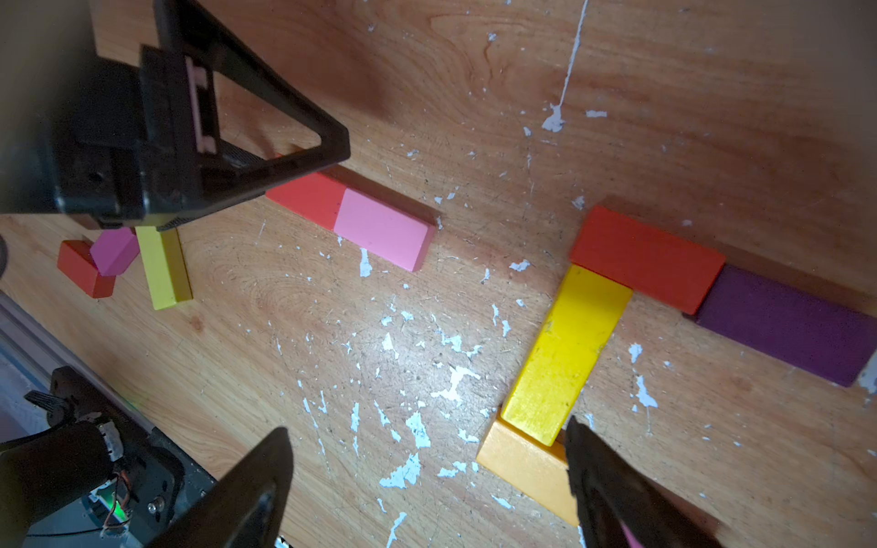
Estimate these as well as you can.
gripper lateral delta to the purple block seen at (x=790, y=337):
right: 0.155 m
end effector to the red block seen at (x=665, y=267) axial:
0.068 m
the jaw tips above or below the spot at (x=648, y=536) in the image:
above
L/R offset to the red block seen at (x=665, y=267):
right: 0.110 m
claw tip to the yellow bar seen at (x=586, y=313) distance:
0.105 m
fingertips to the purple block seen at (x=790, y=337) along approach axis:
0.044 m
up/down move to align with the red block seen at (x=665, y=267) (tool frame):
up: 0.023 m
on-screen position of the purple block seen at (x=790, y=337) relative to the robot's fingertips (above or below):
above
